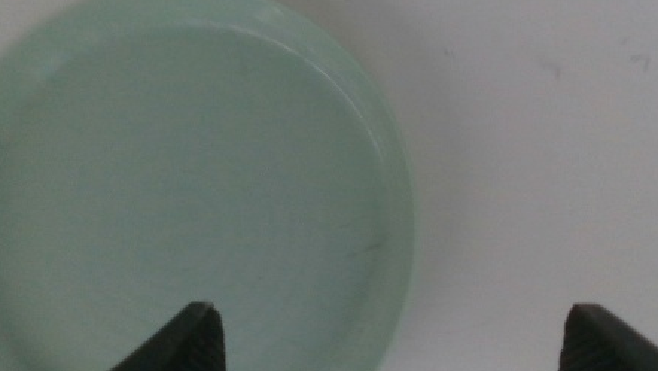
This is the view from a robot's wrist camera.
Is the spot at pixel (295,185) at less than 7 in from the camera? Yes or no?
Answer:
no
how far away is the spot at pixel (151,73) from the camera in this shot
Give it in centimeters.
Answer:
26.1 cm
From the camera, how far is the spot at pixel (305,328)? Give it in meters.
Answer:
0.246 m
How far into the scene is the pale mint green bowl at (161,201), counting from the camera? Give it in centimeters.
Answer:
25.8 cm
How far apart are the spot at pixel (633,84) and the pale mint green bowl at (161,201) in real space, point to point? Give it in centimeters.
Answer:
17.9 cm
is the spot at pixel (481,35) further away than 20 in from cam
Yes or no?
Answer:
no
